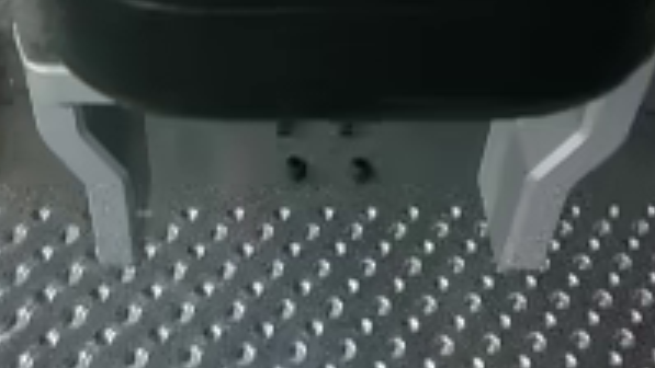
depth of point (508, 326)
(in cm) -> Maybe 41.1 cm.
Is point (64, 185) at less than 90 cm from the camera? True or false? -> true
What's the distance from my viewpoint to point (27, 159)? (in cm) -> It's 40.8 cm away.
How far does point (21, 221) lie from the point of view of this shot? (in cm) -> The camera is 38.3 cm from point (21, 221).
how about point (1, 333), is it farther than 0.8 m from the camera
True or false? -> false
